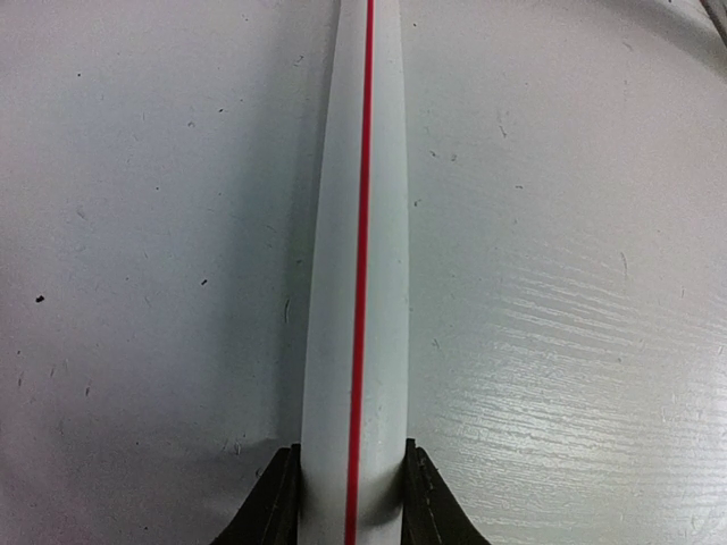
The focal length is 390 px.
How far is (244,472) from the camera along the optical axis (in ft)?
0.312

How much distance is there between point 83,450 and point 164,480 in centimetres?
3.2

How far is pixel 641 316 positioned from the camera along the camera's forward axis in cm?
11.0

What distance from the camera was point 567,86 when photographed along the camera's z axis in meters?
0.146

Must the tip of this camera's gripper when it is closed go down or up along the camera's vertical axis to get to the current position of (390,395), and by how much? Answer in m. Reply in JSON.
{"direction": "up", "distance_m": 0.017}

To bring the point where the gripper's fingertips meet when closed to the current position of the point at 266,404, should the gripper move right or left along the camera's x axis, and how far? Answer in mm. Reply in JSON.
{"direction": "left", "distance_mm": 25}

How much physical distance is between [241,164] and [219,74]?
2.06 inches

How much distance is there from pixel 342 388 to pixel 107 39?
21.8cm

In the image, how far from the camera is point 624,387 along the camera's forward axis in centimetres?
10.2

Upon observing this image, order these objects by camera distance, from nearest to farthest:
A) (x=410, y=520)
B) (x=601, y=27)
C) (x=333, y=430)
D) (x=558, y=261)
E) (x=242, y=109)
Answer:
(x=410, y=520) < (x=333, y=430) < (x=558, y=261) < (x=242, y=109) < (x=601, y=27)

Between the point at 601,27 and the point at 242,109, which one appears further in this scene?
the point at 601,27

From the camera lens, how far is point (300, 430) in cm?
10.0

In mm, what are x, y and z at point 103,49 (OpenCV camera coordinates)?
(-136, -117, 157)

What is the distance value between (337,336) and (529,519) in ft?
0.265

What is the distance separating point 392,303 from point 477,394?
0.036 metres

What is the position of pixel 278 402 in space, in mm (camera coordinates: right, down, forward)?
(-21, 38, 102)

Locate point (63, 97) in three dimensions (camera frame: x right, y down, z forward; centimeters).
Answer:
(-14.8, -8.6, 14.6)

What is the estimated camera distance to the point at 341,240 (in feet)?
0.372

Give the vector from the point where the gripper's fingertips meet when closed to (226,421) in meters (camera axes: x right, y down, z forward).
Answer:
(-0.036, -0.007, 0.006)

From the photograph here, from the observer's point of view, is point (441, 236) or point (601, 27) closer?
point (441, 236)

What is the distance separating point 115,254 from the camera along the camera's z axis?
4.60 inches

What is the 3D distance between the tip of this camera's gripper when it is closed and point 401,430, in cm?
1.5

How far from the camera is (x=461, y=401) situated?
0.102 meters

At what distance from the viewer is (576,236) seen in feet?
0.394

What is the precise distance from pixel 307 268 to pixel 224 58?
108 mm

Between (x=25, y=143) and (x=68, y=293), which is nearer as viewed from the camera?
(x=68, y=293)

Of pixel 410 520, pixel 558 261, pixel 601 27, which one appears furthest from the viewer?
pixel 601 27
